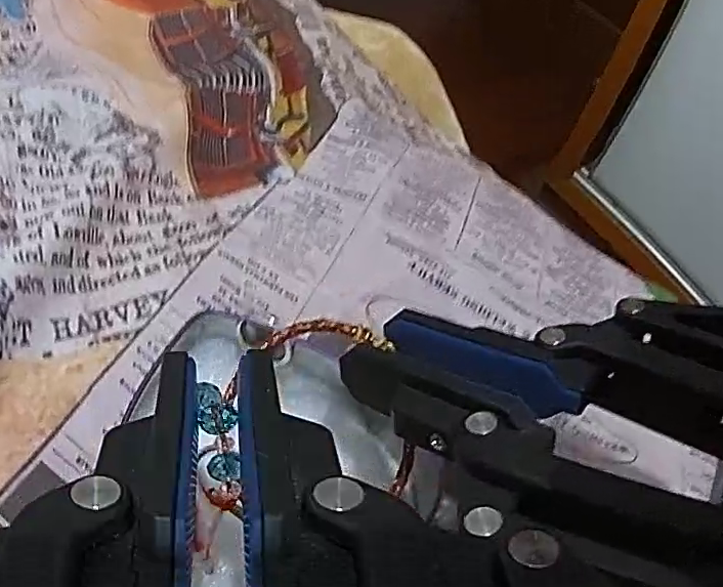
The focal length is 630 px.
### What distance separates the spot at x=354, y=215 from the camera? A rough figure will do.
29 cm

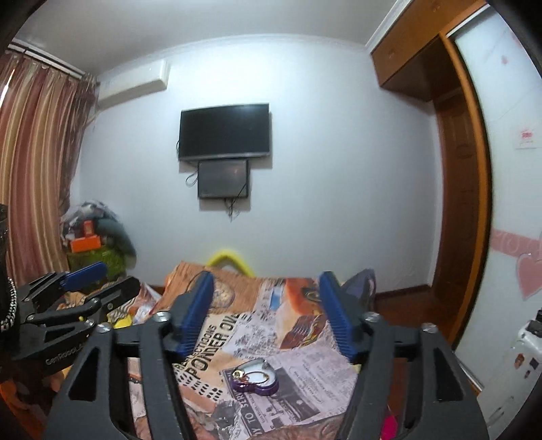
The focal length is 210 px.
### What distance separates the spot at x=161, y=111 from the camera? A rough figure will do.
151 cm

